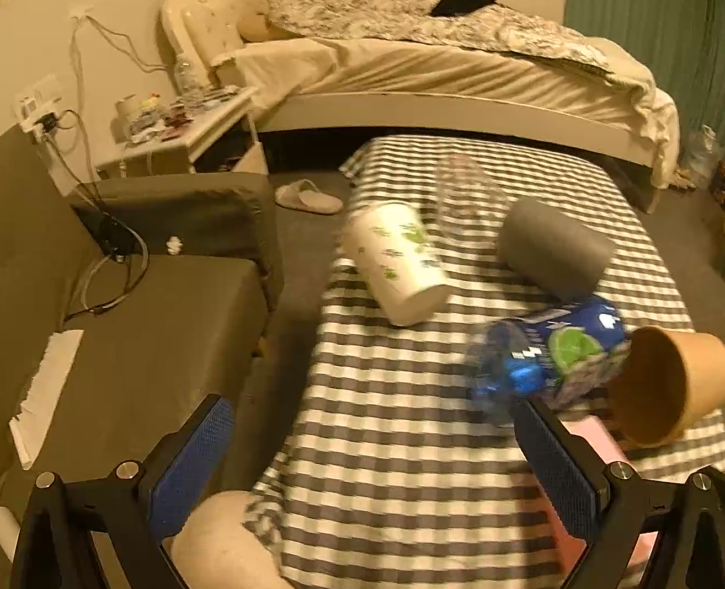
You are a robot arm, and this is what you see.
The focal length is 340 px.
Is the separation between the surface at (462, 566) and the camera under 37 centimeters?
yes
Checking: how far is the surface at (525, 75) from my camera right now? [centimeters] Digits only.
93.2
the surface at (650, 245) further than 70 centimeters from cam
no
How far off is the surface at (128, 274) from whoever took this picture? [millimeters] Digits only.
627
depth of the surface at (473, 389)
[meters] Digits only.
0.233
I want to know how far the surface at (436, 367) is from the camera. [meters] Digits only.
0.246
